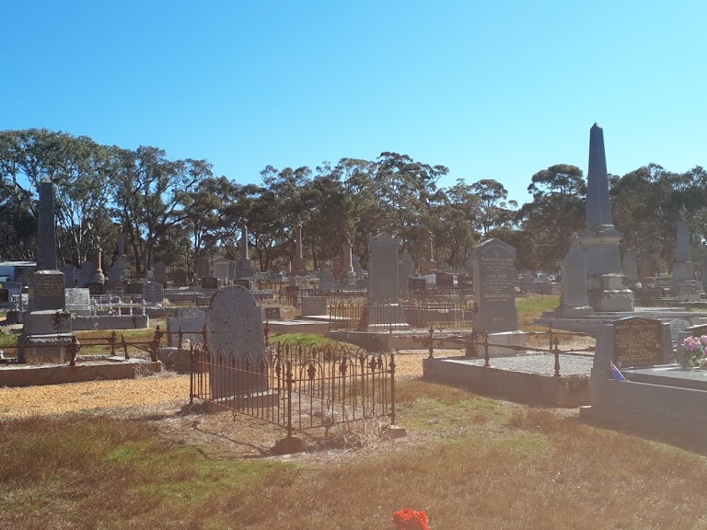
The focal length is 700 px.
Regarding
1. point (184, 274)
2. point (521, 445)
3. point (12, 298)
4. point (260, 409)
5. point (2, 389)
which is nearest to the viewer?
point (521, 445)

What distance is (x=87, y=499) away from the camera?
562 cm

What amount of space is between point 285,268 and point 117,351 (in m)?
58.7

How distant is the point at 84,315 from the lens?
25271 mm

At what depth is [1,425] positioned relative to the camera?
843cm

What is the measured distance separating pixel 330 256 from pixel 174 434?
60.8 metres

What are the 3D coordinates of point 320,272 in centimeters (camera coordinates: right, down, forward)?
(-262, 63, 5640)

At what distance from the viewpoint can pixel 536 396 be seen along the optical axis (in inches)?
428

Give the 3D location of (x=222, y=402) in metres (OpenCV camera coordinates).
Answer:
(-1.79, 1.88, 9.60)

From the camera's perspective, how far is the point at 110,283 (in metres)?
41.1

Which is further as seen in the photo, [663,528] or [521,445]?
[521,445]

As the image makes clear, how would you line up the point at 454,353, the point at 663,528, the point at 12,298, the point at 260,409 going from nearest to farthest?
1. the point at 663,528
2. the point at 260,409
3. the point at 454,353
4. the point at 12,298

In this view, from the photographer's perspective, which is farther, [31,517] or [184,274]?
[184,274]

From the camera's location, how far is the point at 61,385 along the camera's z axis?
12.9 meters

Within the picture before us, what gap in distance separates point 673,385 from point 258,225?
63.1m

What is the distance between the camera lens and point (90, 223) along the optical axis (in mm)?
68683

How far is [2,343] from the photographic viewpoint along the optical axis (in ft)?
56.9

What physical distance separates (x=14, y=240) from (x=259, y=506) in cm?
7919

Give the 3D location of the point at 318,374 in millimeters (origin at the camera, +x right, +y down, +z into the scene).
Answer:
(-671, 2063, 13319)

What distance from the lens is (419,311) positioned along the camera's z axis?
22.5m

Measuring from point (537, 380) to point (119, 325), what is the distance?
56.5 ft

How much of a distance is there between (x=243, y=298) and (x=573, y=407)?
5.12 meters

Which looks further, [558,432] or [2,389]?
[2,389]
